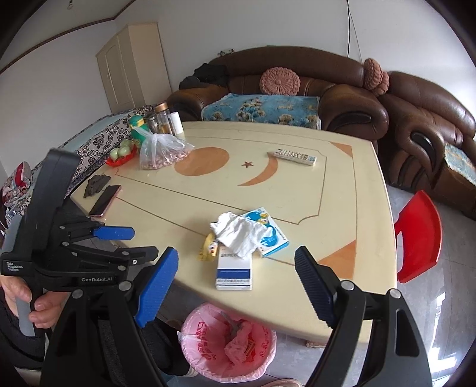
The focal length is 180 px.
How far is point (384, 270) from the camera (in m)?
0.262
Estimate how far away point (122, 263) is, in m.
0.135
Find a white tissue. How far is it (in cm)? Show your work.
Position in the image: (240, 234)
Endpoints: (227, 246), (248, 219)
Span in pixels = √((248 − 227)² + (246 − 219)²) = 34 px
Physical span ≈ 6.6 cm
Depth = focal length × physical span / span in pixels = 180 × 6.6 / 34 = 34.9 cm
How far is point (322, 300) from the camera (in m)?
0.074
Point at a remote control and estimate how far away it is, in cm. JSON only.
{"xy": [281, 153], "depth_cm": 57.6}
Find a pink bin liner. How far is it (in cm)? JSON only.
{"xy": [205, 329], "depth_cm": 49.9}
